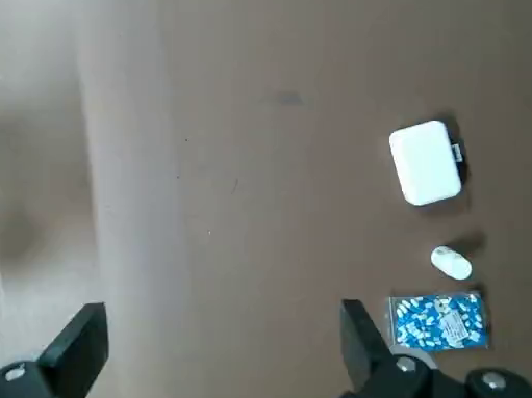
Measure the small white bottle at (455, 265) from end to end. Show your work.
Physical size ≈ 6.1 cm
Endpoints: (433, 251), (470, 275)
Size in the image = sqrt((470 - 433)^2 + (275 - 251)^2) = 44 px
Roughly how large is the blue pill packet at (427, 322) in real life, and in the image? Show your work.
Physical size ≈ 14.0 cm
Endpoints: (389, 326), (487, 318)
Size in the image = sqrt((487 - 389)^2 + (326 - 318)^2) = 98 px
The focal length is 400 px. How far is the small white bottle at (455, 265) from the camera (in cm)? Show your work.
Distance from the camera = focal length * physical size / size in the image = 400 * 6.1 / 44 = 55.5 cm
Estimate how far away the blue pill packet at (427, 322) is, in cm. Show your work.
Distance from the camera = focal length * physical size / size in the image = 400 * 14.0 / 98 = 57.1 cm
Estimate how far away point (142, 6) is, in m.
0.590
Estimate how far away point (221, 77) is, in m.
0.589
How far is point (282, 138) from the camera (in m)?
0.588
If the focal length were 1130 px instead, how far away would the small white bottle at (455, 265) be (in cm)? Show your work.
Distance from the camera = focal length * physical size / size in the image = 1130 * 6.1 / 44 = 156.7 cm
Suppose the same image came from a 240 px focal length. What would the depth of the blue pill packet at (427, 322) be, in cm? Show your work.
Distance from the camera = focal length * physical size / size in the image = 240 * 14.0 / 98 = 34.3 cm
